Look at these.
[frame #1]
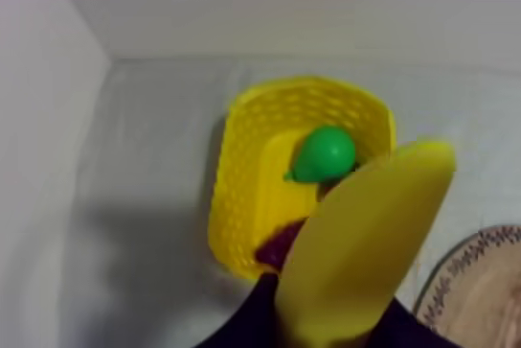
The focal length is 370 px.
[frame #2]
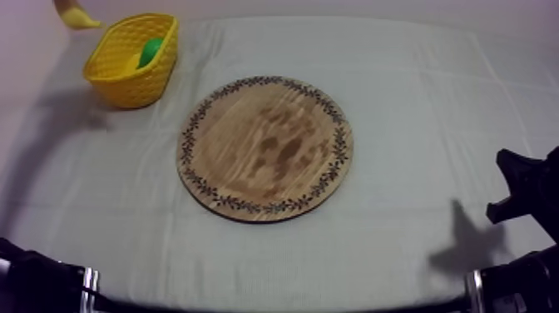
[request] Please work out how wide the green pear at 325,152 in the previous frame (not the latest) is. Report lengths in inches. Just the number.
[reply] 3
